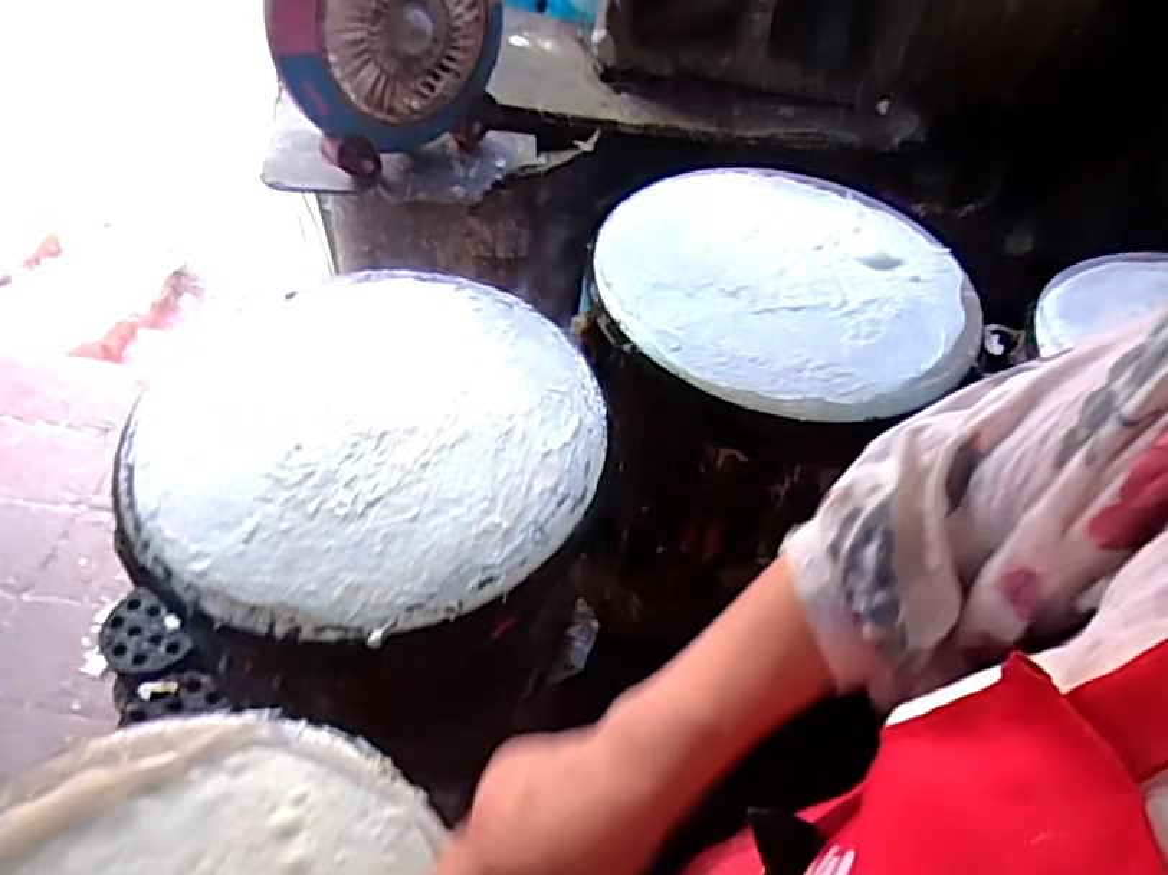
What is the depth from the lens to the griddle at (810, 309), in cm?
82.4
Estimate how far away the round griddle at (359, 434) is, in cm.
65.6
